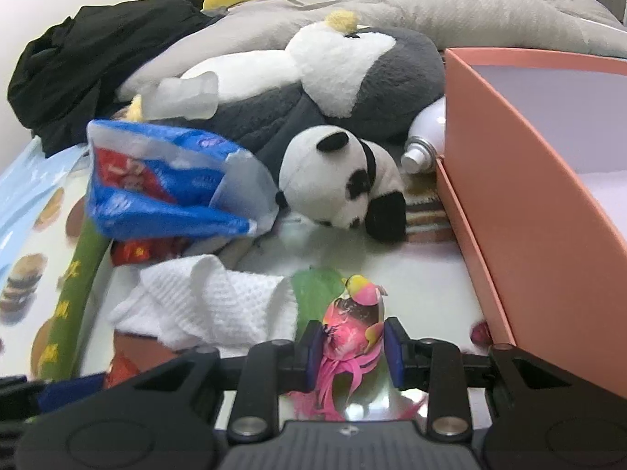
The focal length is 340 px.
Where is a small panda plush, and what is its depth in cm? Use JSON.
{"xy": [340, 187], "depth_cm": 19.0}
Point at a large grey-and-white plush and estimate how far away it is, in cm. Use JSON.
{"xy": [326, 71], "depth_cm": 24.8}
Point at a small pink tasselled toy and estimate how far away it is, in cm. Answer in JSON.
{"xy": [352, 329], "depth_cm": 13.8}
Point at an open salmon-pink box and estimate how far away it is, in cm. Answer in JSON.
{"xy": [552, 218], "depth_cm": 10.9}
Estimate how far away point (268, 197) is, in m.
0.22
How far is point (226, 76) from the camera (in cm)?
23.9
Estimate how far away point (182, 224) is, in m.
0.20
